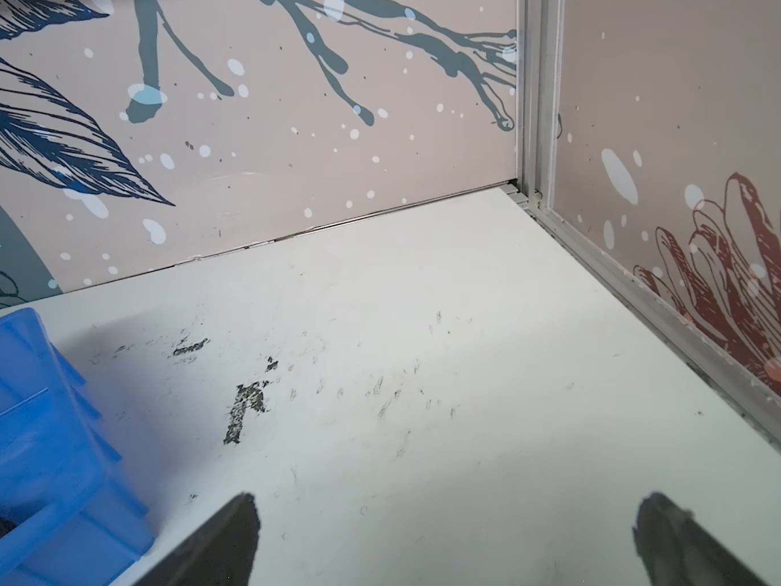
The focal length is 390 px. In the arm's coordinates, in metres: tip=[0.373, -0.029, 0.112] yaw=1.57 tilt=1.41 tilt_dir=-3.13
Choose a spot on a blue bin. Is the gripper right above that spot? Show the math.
Blue bin: at (8, 451)
Spot straight below the gripper: below the picture
Error right in the picture ≈ -0.286 m
Error up in the picture ≈ 0.097 m
Picture right, in the arm's axes = (cos(yaw), sin(yaw)) = (cos(1.57), sin(1.57)) = (0.001, 1.000)
Picture up, in the arm's axes = (-sin(yaw), cos(yaw)) = (-1.000, 0.001)
Move = error right × picture right + error up × picture up = -0.286 × (0.001, 1.000) + 0.097 × (-1.000, 0.001) = (-0.097, -0.286) m
Target = tip + move = (0.373, -0.029) + (-0.097, -0.286) = (0.276, -0.315) m
Length of the move = √((-0.097)² + (-0.286)²) = 0.302 m
Lined up (within 0.02 m)? 0.302 ≥ 0.02, so no
